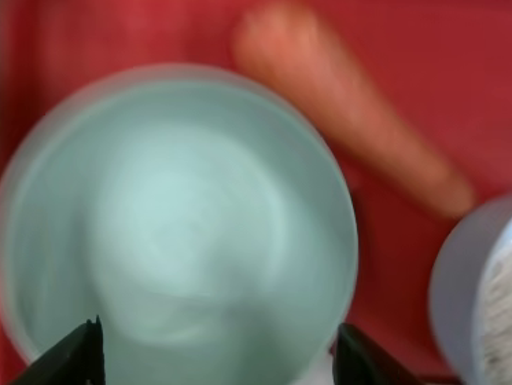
Prompt: Measured against the carrot, does the red tray at pixel (497, 41) sit left or right in the frame?
Response: Right

Prompt: which way to slide the pale green bowl at pixel (173, 223) so it lines up with the gripper, left or right in the photo?
Response: Right

Prompt: In this photo, would you say the pale green bowl at pixel (173, 223) is down or up from the red tray at pixel (497, 41)?
Response: Down

Prompt: If you start at the pale green bowl at pixel (173, 223) and move toward the carrot in the picture, do you go down or up?
Response: Up

